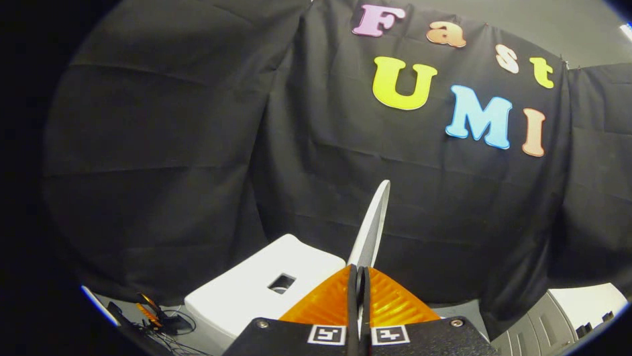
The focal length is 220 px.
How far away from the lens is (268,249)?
476mm

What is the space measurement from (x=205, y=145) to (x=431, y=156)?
0.999m

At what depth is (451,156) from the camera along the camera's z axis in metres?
0.878

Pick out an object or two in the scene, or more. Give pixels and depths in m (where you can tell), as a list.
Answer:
- toilet lid (372,224)
- white boxy cistern (245,293): 0.328 m
- black cloth wall (184,126): 0.718 m

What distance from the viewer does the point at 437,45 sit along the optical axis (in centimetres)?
90.2

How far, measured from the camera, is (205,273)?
862mm

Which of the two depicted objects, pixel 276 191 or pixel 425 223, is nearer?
pixel 425 223

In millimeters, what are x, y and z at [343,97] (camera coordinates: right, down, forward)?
(120, -456, 1021)

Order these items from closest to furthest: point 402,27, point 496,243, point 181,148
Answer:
1. point 181,148
2. point 496,243
3. point 402,27

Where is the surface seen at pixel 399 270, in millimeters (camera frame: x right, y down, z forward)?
(401, 548, 974)

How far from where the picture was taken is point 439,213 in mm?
899

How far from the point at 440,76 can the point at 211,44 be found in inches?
43.93

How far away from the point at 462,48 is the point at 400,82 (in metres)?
0.516

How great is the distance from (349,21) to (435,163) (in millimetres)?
1121

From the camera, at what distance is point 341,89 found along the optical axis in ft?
3.349

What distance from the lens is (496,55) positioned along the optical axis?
0.772m

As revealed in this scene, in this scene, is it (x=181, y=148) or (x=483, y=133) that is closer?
(x=181, y=148)

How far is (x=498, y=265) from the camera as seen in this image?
82.7 cm
